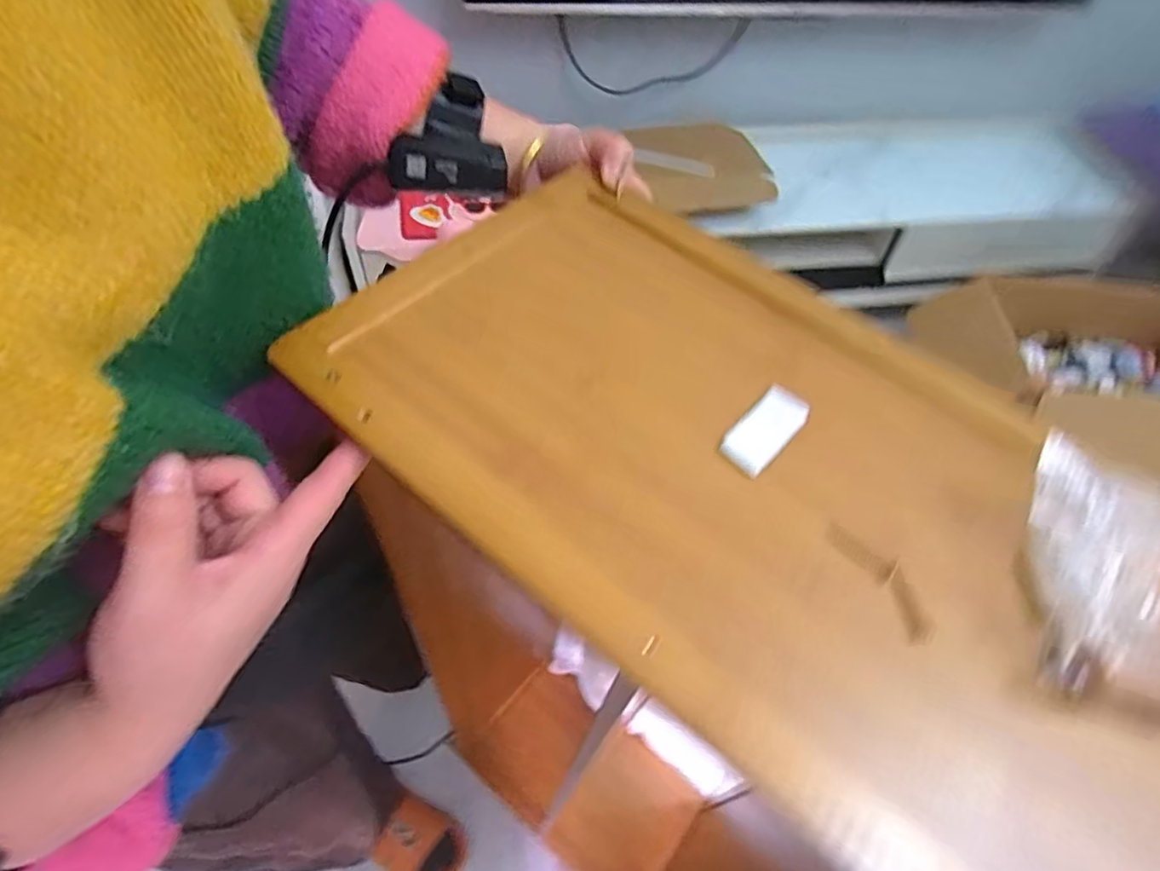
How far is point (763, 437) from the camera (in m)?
0.28
